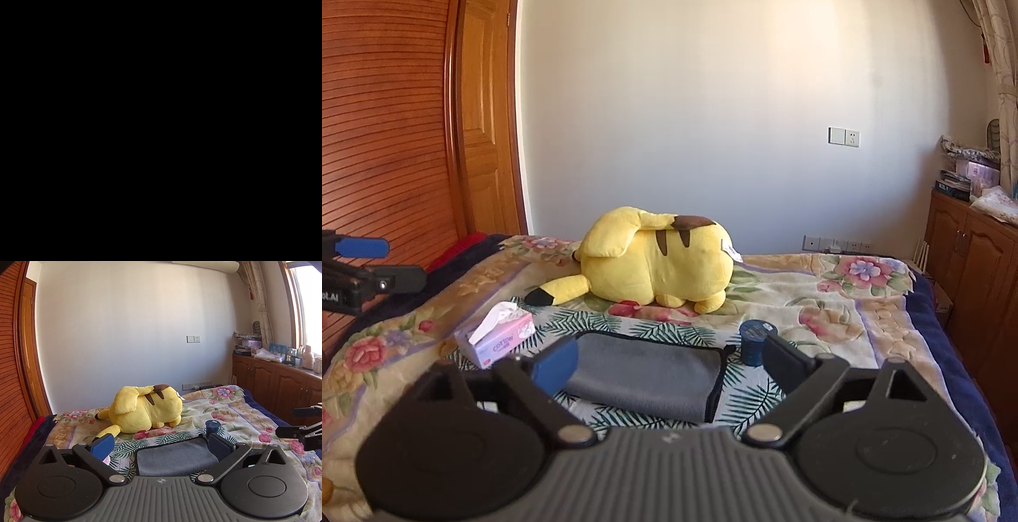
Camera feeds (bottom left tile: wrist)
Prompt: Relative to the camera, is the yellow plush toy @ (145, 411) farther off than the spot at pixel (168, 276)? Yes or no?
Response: no

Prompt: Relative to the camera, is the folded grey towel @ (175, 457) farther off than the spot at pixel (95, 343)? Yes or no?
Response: no

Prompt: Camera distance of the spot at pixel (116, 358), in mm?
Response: approximately 1587 millimeters

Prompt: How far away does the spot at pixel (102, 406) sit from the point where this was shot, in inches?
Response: approximately 69 inches

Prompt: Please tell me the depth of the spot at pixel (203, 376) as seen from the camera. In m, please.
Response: approximately 1.88 meters

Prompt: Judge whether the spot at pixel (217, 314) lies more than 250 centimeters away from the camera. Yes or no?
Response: no

